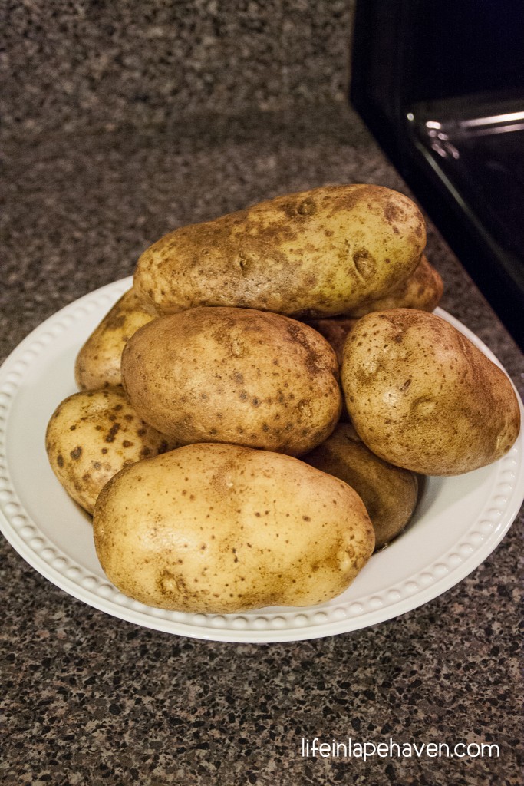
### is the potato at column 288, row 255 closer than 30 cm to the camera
No.

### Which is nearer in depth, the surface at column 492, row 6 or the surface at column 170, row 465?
surface at column 170, row 465

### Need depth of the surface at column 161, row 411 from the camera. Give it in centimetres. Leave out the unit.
47.4

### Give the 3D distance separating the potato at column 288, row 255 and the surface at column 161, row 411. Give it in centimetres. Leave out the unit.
9.5

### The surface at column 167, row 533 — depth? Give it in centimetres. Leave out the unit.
43.3

